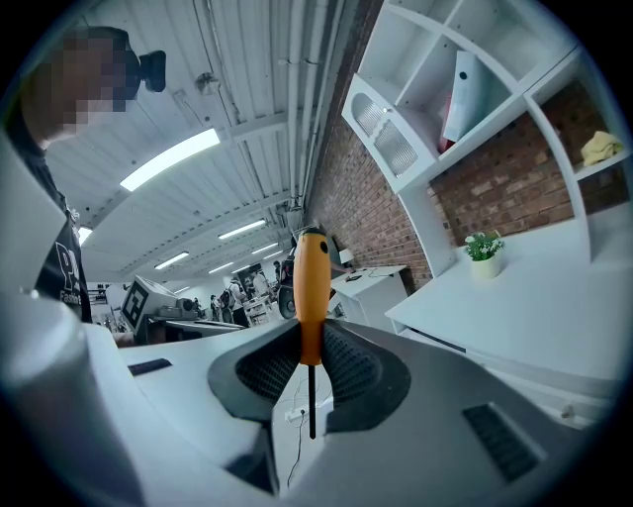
If you measured straight from the orange handle at 312,298 to point 259,268 with a ruler, what would you get?
It's about 4.06 metres.
Find the real distance, not the image one, between point 250,170 and point 243,215.
That's roughly 1.21 metres.
Please report the distance between the lens and point 324,125.
Depth: 1.51 metres.
how much deeper in the frame is point 259,268 than point 336,242
Estimated 1.06 metres.
In this picture, how far from the camera is point 250,170?
Point 250,170 sits about 2.25 metres away.
